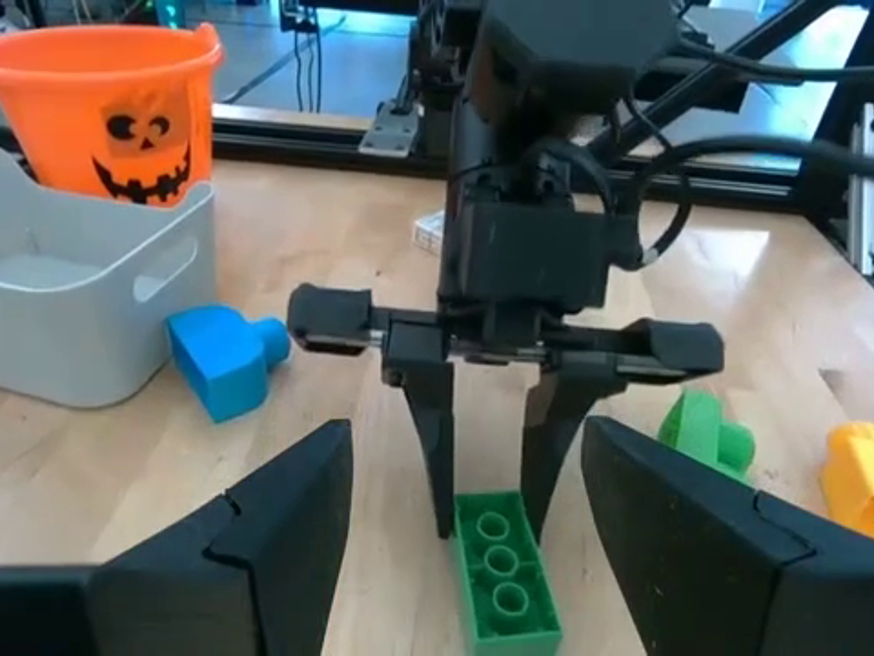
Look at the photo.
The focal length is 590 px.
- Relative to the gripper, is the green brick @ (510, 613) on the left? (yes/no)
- No
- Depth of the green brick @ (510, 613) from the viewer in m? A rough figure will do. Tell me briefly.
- Somewhere near 0.21 m.
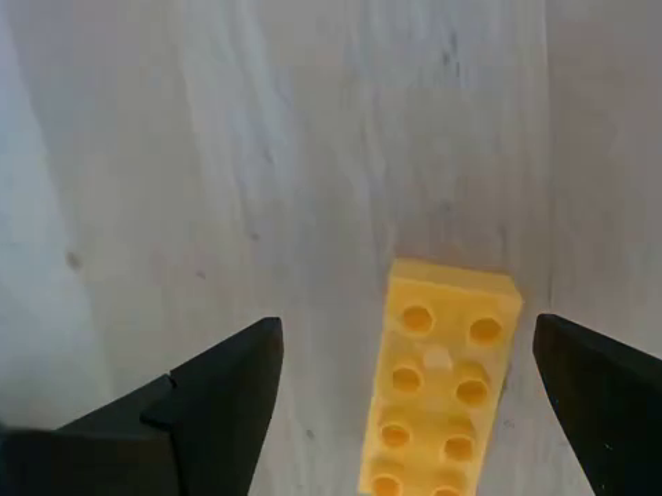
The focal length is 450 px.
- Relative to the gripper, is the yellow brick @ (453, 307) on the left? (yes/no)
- No
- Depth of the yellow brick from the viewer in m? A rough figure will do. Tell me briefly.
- Somewhere near 0.11 m.
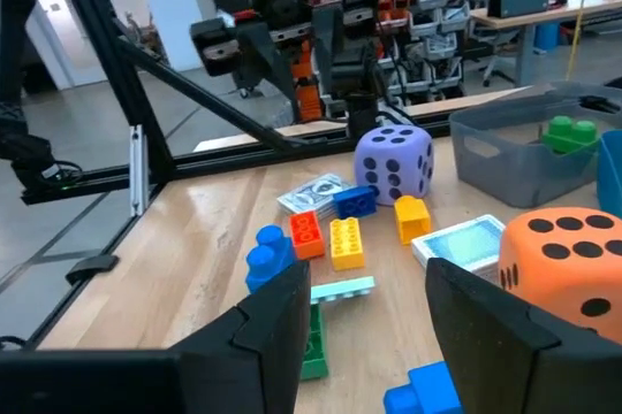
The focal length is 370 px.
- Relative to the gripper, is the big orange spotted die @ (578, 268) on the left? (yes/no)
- No
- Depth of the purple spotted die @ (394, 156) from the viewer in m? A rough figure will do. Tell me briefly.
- Somewhere near 0.43 m.
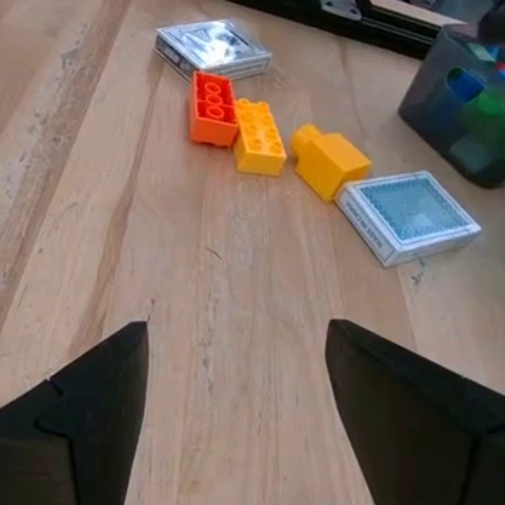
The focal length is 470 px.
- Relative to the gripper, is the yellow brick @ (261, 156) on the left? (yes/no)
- No
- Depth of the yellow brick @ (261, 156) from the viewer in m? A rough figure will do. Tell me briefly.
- Somewhere near 0.33 m.
